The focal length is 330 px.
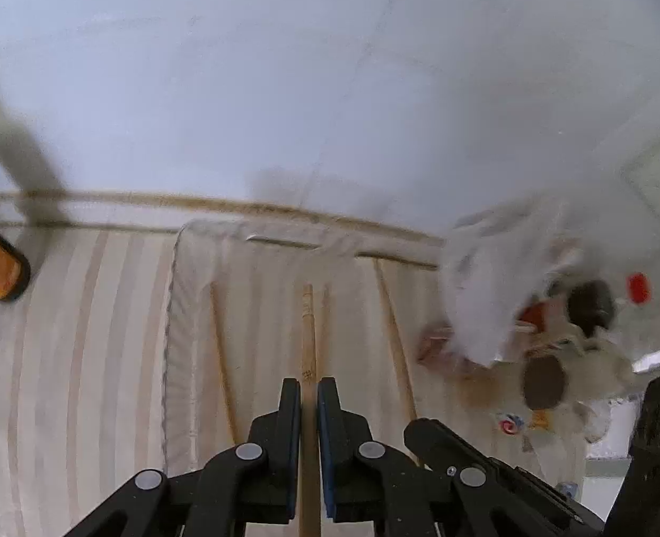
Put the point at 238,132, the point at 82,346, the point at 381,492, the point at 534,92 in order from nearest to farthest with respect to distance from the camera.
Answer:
the point at 381,492 < the point at 534,92 < the point at 238,132 < the point at 82,346

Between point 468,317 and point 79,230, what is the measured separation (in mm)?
418

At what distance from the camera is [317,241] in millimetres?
347

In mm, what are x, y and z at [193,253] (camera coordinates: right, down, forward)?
(-140, -18, 314)

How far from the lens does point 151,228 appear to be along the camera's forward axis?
30.8 centimetres

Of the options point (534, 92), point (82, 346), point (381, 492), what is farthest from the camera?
point (82, 346)

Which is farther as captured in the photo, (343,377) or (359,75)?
(343,377)

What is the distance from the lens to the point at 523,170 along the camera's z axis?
242 millimetres

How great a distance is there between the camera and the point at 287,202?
0.309m

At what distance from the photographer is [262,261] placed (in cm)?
33.3

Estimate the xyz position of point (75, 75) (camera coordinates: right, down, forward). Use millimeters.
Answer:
(-166, -139, 140)

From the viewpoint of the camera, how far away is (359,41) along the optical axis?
154mm

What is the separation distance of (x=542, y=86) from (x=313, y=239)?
0.264m

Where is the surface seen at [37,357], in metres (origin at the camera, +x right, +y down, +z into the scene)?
(-0.294, 0.082, 0.220)

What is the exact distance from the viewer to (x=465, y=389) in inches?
13.50

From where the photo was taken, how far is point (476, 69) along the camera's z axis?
16.2cm

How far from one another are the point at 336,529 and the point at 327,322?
0.715ft

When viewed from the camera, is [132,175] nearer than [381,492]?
No

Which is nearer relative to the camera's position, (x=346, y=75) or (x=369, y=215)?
(x=346, y=75)

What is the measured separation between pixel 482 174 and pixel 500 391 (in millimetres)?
230

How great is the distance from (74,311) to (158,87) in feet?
0.765

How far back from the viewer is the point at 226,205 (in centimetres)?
30.1

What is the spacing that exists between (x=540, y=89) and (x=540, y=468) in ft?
1.569
